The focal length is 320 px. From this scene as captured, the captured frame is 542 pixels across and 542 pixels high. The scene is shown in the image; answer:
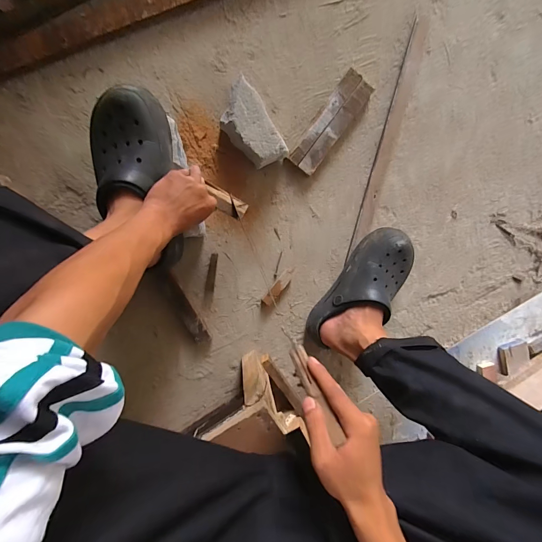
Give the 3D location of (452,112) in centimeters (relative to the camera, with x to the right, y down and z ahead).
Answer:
(37.0, -32.4, 64.7)

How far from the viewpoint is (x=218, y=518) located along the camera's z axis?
12.33 inches

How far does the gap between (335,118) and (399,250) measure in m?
0.279

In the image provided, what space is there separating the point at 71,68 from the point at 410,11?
641 mm

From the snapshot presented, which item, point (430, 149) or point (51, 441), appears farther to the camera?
point (430, 149)

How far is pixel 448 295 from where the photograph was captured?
701 millimetres

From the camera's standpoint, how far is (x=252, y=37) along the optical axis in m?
0.591

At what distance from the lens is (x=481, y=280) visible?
2.311ft

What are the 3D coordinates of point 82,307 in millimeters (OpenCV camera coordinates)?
(-141, 27, 236)

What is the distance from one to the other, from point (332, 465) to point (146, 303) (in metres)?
0.479

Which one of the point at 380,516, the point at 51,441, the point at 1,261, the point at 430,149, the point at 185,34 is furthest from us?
the point at 430,149

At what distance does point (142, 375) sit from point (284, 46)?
71.1 cm

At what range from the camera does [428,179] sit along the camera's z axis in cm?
65.9

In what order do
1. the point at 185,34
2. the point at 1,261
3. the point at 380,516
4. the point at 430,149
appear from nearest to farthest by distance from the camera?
the point at 1,261 → the point at 380,516 → the point at 185,34 → the point at 430,149

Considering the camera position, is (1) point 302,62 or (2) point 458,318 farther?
(2) point 458,318

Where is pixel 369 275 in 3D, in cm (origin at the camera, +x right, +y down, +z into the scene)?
(18.4, 0.9, 59.3)

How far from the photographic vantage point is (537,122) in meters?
0.664

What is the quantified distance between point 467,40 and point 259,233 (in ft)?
1.850

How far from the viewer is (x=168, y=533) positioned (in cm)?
28.1

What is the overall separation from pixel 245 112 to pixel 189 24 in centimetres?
20.8

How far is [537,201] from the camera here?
691mm

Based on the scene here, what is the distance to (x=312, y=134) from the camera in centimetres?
60.8
